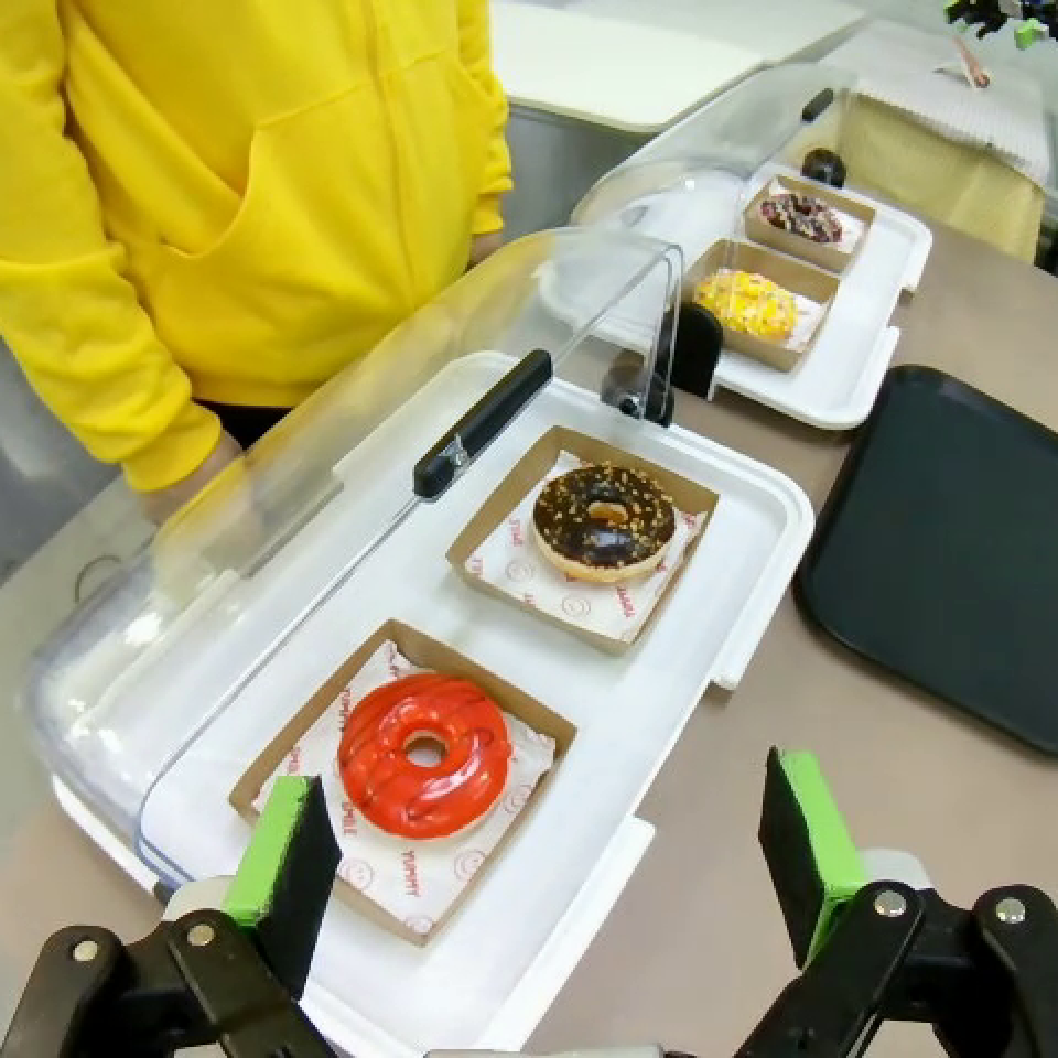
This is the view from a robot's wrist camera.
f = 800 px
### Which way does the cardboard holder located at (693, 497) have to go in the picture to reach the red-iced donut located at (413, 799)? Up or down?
down

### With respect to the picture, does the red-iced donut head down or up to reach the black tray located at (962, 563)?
up

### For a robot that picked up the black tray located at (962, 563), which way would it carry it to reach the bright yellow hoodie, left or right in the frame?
left

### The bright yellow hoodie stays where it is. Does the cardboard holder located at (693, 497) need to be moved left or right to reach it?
left

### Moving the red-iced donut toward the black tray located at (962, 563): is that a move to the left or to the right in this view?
right

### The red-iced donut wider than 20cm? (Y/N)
N

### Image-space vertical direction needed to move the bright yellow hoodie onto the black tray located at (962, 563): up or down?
down

